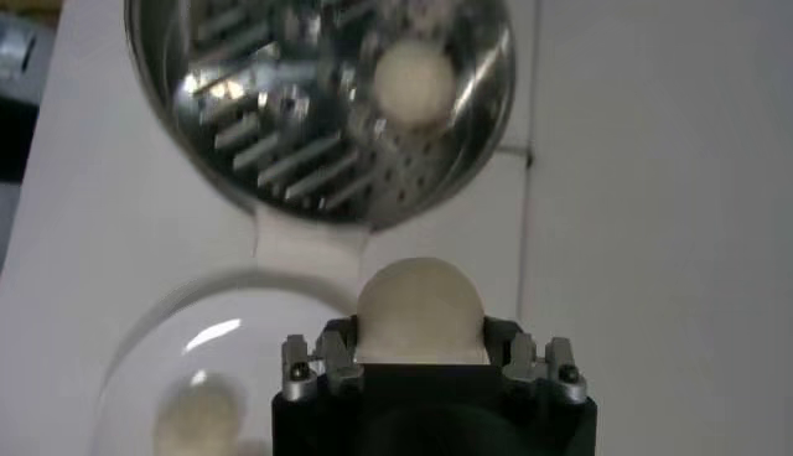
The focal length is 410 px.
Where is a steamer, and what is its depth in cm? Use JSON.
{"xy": [322, 107], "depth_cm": 39.5}
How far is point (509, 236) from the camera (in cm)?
60.6
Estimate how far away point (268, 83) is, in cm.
38.4
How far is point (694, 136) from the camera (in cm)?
59.6
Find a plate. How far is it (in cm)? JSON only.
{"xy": [161, 358], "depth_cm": 44.1}
